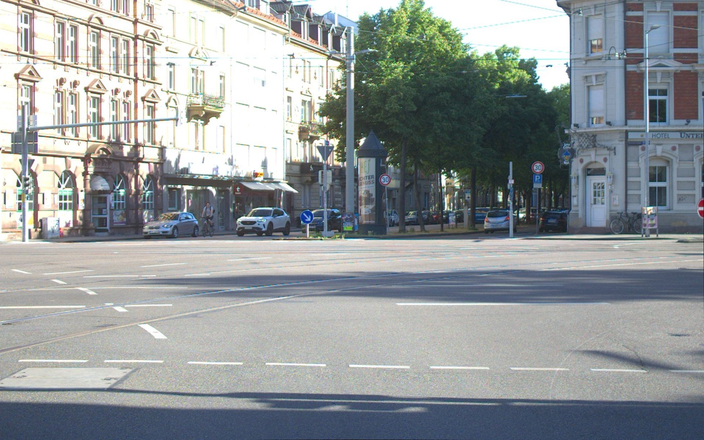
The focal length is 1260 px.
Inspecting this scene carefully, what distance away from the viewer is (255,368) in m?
10.8

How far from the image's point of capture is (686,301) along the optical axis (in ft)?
58.0

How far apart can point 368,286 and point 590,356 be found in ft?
26.9

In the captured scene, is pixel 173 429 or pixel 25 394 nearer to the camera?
pixel 173 429

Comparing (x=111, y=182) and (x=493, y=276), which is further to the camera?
(x=111, y=182)

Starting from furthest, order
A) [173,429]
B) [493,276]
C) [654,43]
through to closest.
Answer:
[654,43]
[493,276]
[173,429]

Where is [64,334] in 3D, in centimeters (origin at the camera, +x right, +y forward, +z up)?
(-295, 1302, -122)

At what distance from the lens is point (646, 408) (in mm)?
9051

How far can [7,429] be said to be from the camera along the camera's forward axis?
25.6 feet

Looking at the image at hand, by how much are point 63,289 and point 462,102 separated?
169 feet

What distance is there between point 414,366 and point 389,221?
5425cm

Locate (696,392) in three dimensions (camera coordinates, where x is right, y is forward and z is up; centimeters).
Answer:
(272, 988, -138)

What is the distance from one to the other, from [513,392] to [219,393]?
88.8 inches

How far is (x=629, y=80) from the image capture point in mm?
57552

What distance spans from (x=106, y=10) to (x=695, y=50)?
3147 cm

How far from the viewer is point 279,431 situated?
7.96 m

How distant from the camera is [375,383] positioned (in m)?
9.96

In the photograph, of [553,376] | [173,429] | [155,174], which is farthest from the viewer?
[155,174]

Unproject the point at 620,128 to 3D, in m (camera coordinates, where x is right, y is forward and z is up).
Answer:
(12.46, 57.71, 3.96)

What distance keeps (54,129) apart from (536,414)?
56909mm

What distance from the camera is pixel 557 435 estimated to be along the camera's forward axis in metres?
8.02

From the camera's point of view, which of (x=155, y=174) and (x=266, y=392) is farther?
(x=155, y=174)

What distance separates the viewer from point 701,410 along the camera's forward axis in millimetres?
9061
